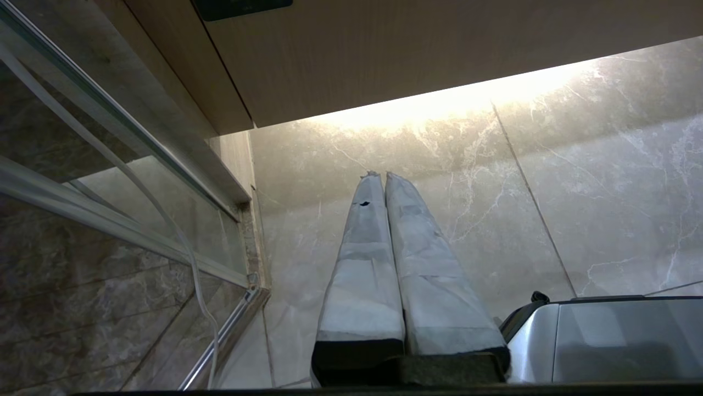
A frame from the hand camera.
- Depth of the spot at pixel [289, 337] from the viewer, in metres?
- 0.625 metres or so.
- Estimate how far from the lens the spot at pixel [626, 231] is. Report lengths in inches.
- Roughly 27.2 inches from the viewpoint.
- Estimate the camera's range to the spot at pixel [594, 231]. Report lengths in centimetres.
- I'd say 69.0 centimetres.
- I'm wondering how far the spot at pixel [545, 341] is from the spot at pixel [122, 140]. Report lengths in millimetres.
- My estimate is 499 millimetres.
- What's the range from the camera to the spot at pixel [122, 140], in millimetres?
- I'd say 341 millimetres.
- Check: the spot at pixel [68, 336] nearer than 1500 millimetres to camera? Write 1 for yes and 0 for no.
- 1
